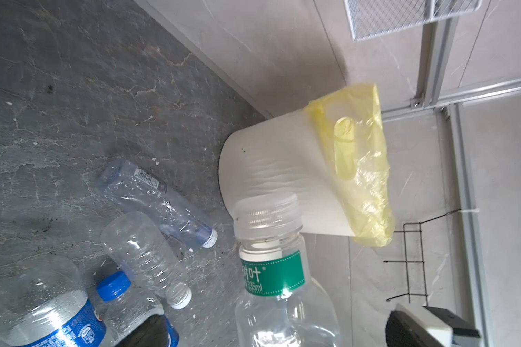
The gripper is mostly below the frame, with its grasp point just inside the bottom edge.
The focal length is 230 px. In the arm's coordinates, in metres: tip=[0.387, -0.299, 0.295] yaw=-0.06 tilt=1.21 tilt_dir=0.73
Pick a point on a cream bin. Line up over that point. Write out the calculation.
Cream bin: at (270, 167)
Spot straight below the gripper: (18, 292)
Gap right in the picture ≈ 0.240 m
Gap up in the picture ≈ 0.173 m
Picture right, in the arm's axes = (cos(yaw), sin(yaw)) = (cos(-0.06), sin(-0.06)) = (0.998, -0.060)
Picture up, in the arm's axes = (-sin(yaw), cos(yaw)) = (0.060, 0.998)
Move = gap right * picture right + gap up * picture up = 0.240 * (0.998, -0.060) + 0.173 * (0.060, 0.998) = (0.250, 0.158) m
New position = tip + move = (0.387, -0.299) + (0.250, 0.158) = (0.637, -0.141) m
Distance to move = sqrt(0.250^2 + 0.158^2) = 0.296 m
Lined up already (within 0.02 m)? 0.296 >= 0.02, so no
